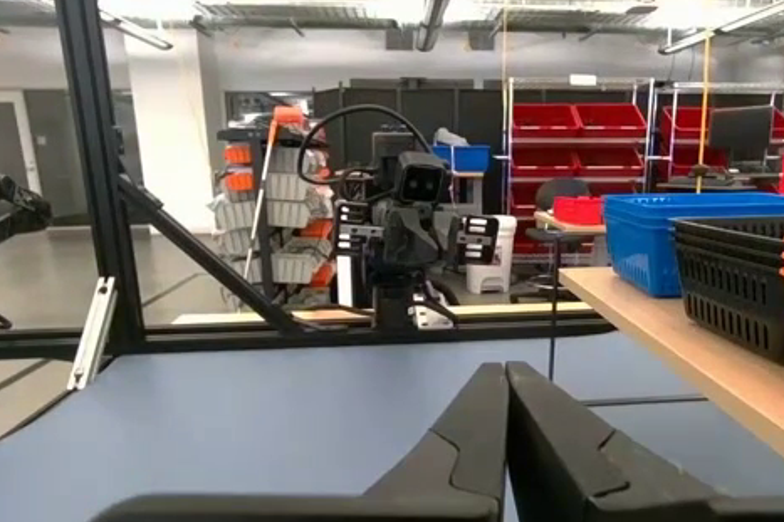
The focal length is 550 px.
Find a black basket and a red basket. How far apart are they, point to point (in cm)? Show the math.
Black basket: pixel (736, 287), depth ≈ 29.4 cm
Red basket: pixel (608, 120), depth ≈ 401.9 cm
Gap across the image ≈ 162.6 cm
Depth gap = 401.9 - 29.4 = 372.5 cm
Straight-line distance = √(gap across the image² + depth gap²) = √(162.6² + 372.5²) = 406.4 cm
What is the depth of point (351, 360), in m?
0.71
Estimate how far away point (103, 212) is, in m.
0.67
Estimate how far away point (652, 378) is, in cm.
65.5
